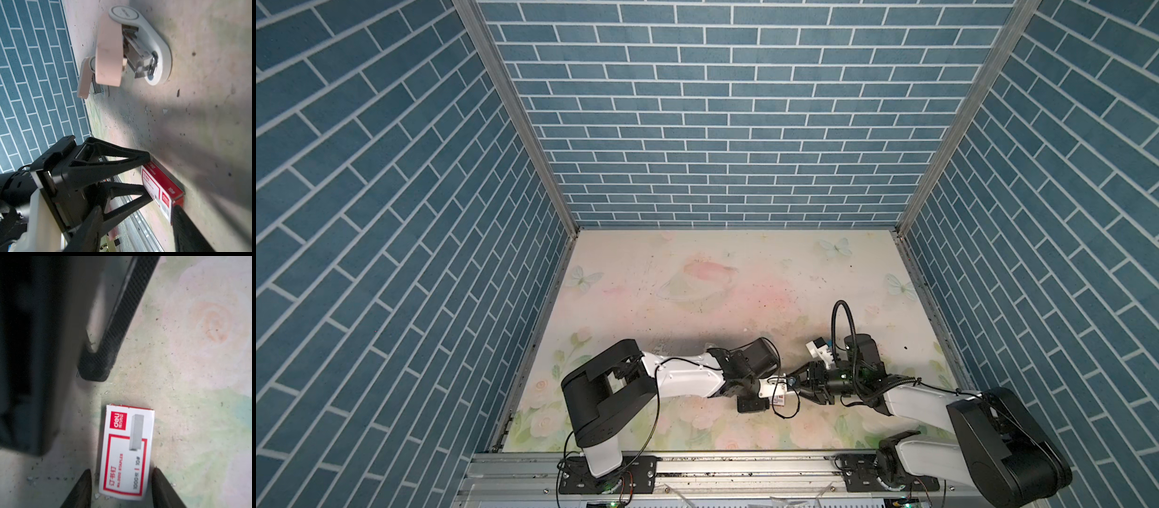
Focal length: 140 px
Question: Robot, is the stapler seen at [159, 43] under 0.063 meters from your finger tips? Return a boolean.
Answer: False

